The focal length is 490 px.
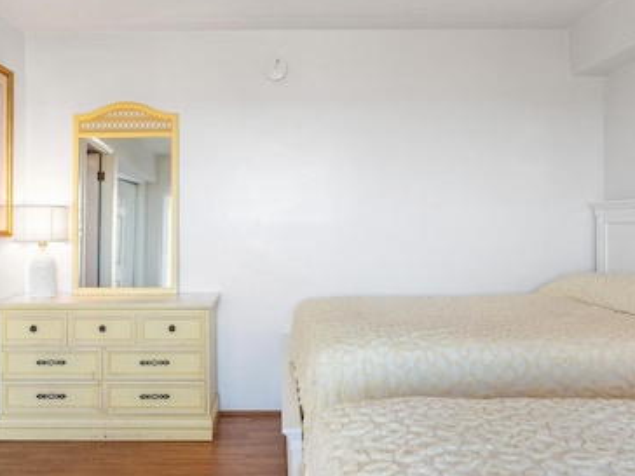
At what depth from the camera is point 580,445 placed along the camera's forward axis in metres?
0.93

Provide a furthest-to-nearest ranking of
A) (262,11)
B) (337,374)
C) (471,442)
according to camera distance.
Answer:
(262,11) > (337,374) > (471,442)

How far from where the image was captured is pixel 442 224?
120 inches

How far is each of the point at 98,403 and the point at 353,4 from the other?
101 inches

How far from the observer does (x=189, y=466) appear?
2472 millimetres

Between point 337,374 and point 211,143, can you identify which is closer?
point 337,374

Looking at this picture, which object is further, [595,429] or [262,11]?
[262,11]

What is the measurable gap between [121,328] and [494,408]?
2.19 metres

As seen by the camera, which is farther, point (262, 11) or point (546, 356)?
point (262, 11)

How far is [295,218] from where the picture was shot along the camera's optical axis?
309 centimetres

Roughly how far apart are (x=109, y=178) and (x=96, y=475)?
1.65 metres

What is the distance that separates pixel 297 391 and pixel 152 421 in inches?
39.9

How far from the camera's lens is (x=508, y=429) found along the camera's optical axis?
3.30 feet

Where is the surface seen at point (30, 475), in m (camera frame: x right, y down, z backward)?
(-1.31, 1.09, -2.44)

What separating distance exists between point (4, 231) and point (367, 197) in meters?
2.08

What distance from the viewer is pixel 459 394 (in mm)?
1643

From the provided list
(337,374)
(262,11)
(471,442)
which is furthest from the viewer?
(262,11)

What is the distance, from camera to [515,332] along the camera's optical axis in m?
1.85

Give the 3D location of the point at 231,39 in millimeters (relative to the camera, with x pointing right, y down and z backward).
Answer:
(-523, -1236, -3055)

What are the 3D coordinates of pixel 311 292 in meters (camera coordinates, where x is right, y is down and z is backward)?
(-0.03, 0.33, -3.10)

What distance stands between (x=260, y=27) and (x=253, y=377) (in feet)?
7.06

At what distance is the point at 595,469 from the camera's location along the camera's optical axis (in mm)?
836

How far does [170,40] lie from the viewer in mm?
3072
